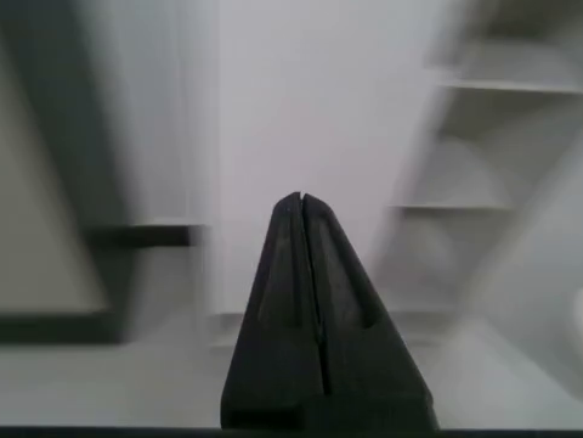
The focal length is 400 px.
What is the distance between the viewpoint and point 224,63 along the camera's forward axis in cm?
38.2

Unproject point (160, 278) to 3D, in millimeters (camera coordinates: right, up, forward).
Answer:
(-289, -131, 861)

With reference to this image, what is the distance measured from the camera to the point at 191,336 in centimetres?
77.4

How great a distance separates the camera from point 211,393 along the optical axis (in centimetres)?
72.1

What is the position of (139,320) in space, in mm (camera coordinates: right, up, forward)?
(-312, -208, 791)

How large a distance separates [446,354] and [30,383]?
76.4cm

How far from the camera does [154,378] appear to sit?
729mm

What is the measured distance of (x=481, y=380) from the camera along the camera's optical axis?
738mm

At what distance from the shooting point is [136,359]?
2.457 ft

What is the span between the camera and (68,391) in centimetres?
71.8

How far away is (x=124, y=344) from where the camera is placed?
76.1 cm

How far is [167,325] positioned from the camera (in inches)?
31.38

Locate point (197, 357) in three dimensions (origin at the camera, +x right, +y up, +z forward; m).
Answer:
(-0.184, -0.268, 0.758)
